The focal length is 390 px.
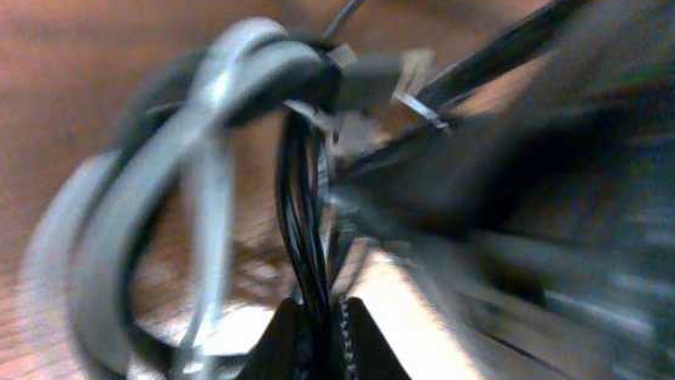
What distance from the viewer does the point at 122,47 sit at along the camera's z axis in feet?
0.401

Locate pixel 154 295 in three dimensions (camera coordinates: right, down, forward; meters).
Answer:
(-0.060, 0.034, 0.126)

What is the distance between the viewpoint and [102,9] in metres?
0.120

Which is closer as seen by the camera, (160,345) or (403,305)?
(160,345)

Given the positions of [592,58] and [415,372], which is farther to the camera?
[415,372]

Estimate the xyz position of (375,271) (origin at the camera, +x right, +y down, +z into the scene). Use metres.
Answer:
(0.014, 0.031, 0.153)

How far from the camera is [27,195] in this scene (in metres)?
0.115

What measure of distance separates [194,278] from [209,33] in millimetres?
84

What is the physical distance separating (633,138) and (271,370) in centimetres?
6.1

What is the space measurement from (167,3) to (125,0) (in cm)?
1.3

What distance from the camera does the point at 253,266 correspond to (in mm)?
138

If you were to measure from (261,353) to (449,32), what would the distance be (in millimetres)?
147

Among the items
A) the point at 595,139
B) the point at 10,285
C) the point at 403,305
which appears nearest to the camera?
the point at 595,139

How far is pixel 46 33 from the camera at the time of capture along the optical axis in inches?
4.53

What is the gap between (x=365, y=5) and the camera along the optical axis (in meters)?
0.151

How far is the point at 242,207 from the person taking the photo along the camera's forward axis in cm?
13.6

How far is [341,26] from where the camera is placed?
148 millimetres

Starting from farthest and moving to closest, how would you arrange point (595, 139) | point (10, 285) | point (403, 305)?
point (403, 305)
point (10, 285)
point (595, 139)

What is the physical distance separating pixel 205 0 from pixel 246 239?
0.083m

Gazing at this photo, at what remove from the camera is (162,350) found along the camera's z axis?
0.413 feet

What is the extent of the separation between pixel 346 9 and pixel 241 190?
0.260 feet

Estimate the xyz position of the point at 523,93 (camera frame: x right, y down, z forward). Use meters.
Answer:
(0.030, -0.016, 0.064)
